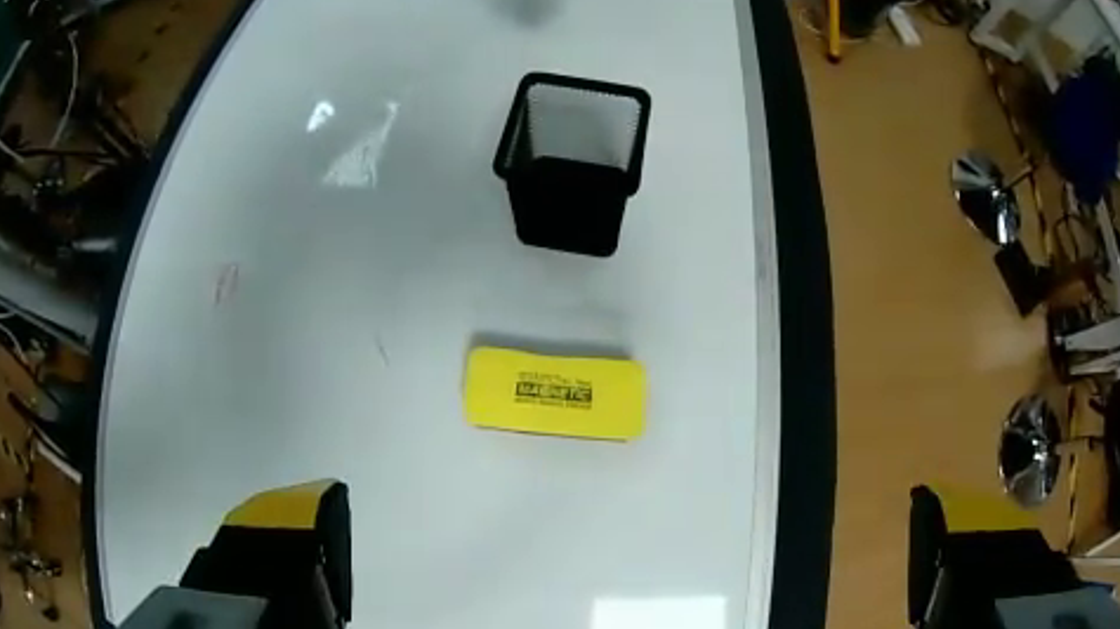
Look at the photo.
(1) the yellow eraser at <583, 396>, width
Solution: roughly 4.7cm
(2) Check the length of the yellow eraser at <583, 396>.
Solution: roughly 10.8cm
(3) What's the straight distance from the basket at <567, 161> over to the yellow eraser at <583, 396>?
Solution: roughly 16.7cm
